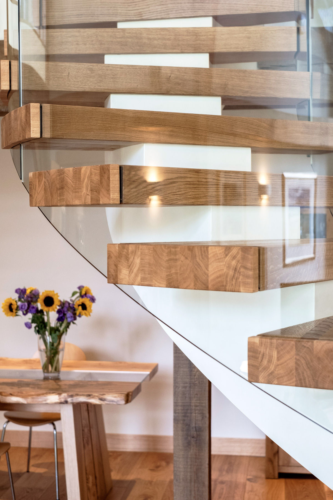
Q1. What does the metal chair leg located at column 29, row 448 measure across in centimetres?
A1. ~2 cm.

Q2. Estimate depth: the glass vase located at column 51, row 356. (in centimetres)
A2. ~414 cm.

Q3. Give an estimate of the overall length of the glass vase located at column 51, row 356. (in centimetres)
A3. ~23 cm.

